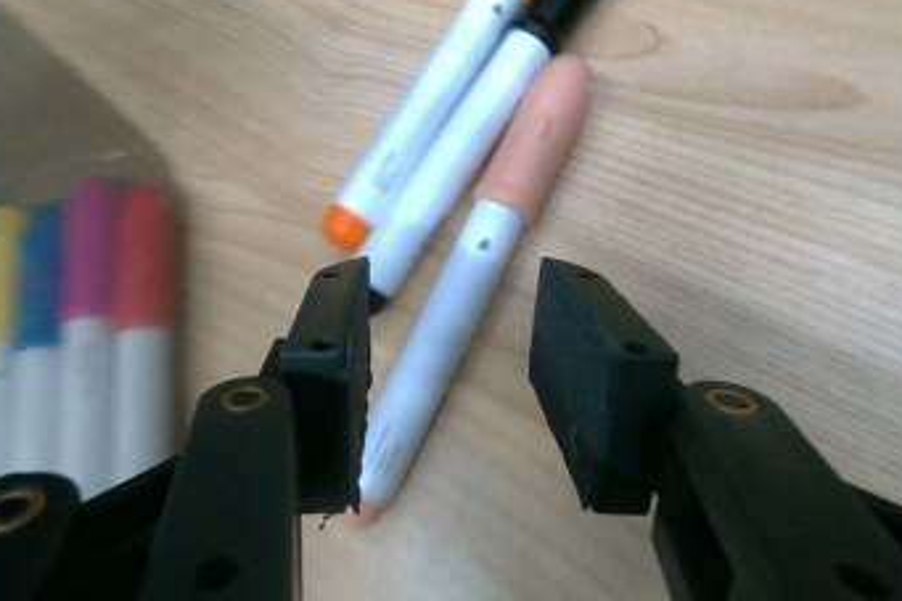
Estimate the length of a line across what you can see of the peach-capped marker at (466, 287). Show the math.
Physical size ≈ 1.4 cm
Endpoints: (441, 275), (488, 298)
Size in the image = √((488 − 441)² + (298 − 275)²) = 52 px
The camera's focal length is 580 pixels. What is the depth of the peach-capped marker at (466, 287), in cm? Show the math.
Distance = focal length × physical size ÷ size in the image = 580 × 1.4 ÷ 52 = 15.6 cm
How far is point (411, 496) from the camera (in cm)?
15.3
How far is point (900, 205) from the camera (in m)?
0.138
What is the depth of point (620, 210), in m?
0.155
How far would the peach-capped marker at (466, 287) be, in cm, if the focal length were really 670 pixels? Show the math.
Distance = focal length × physical size ÷ size in the image = 670 × 1.4 ÷ 52 = 18.0 cm
